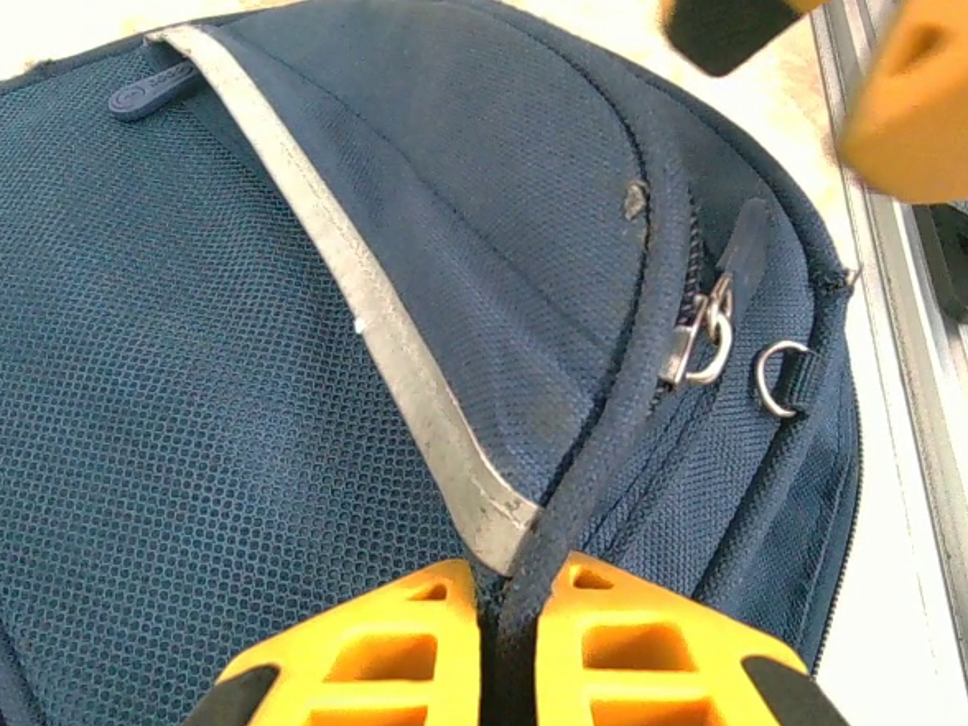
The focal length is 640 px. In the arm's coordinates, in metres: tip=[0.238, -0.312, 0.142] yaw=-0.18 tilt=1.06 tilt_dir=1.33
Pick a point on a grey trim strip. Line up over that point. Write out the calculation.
Grey trim strip: at (491, 516)
Where the gripper would land: (502, 582)
Gap right in the image: about -0.004 m
Gap up in the image: about 0.000 m
Image right, in the arm's axes = (cos(yaw), sin(yaw)) = (cos(-0.18), sin(-0.18)) = (0.984, -0.179)
Image up, in the arm's axes = (-sin(yaw), cos(yaw)) = (0.179, 0.984)
Move = gap right * image right + gap up * image up = -0.004 * (0.984, -0.179) + 0.000 * (0.179, 0.984) = (-0.004, 0.001) m
New position = tip + move = (0.238, -0.312) + (-0.004, 0.001) = (0.234, -0.311) m
Distance to move = sqrt((-0.004)^2 + 0.001^2) = 0.004 m
Already lined up (within 0.02 m)? 0.004 < 0.02, so yes
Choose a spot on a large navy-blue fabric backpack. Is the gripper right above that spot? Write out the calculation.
Large navy-blue fabric backpack: at (369, 287)
Where the gripper would land: (502, 582)
Gap right in the image: about -0.025 m
Gap up in the image: about 0.050 m
Image right, in the arm's axes = (cos(yaw), sin(yaw)) = (cos(-0.18), sin(-0.18)) = (0.984, -0.179)
Image up, in the arm's axes = (-sin(yaw), cos(yaw)) = (0.179, 0.984)
Move = gap right * image right + gap up * image up = -0.025 * (0.984, -0.179) + 0.050 * (0.179, 0.984) = (-0.016, 0.054) m
New position = tip + move = (0.238, -0.312) + (-0.016, 0.054) = (0.222, -0.258) m
Distance to move = sqrt((-0.016)^2 + 0.054^2) = 0.056 m
Lined up (within 0.02 m)? 0.056 >= 0.02, so no
